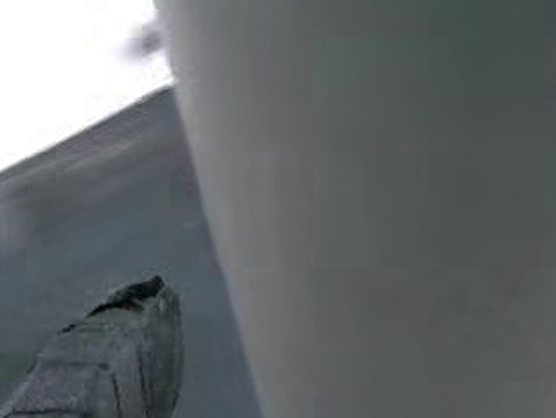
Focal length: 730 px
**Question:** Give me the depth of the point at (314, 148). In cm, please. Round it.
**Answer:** 4 centimetres

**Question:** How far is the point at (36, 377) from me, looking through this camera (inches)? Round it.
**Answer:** 3 inches

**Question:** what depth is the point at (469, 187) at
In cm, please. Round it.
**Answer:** 4 centimetres

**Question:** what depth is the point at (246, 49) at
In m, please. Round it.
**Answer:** 0.04 metres

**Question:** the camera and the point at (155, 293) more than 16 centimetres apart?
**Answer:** no

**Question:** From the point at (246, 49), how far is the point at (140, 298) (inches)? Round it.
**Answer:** 2 inches

